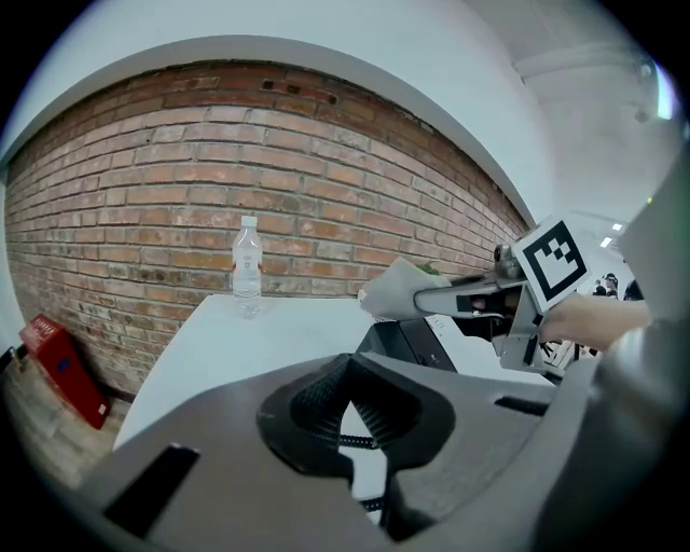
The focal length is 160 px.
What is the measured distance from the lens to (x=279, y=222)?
0.42 meters

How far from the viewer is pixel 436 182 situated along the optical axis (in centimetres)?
55.2

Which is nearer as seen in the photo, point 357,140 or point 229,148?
point 229,148

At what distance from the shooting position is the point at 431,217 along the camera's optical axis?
0.59m

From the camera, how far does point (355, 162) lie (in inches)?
17.10

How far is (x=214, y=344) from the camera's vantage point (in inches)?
9.48

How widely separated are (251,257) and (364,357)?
0.30 metres

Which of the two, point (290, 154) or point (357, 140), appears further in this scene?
point (357, 140)

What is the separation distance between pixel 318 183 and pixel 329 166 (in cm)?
6.1

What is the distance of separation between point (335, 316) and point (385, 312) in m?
0.22

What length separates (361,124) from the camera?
399 mm

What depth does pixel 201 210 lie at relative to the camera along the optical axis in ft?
1.09

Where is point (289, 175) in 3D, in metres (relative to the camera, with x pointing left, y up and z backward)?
(0.155, 0.272, -0.388)

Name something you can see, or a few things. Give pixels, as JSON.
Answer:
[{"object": "coiled cord", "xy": [359, 439]}]

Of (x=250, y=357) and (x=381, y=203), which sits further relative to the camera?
(x=381, y=203)

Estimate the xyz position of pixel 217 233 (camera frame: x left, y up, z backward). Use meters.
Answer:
(0.349, 0.114, -0.366)

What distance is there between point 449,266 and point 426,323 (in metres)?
0.58

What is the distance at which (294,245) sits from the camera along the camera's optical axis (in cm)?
45.1
